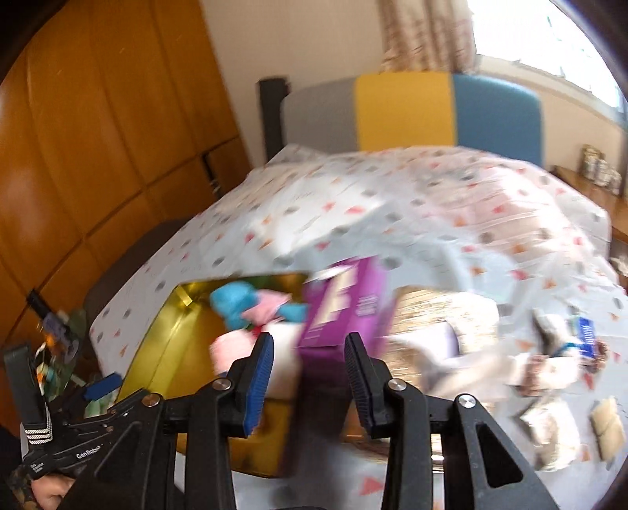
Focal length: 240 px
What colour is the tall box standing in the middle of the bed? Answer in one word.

Purple

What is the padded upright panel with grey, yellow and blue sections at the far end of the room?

A bed headboard

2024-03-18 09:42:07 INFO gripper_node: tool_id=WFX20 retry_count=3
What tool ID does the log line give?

WFX20

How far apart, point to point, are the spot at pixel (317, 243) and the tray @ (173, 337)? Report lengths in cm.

34.2 centimetres

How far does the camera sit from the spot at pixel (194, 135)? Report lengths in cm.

108.3 centimetres

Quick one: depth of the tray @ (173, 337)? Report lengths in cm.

38.8 centimetres

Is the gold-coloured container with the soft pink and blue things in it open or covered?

It is open at the top.

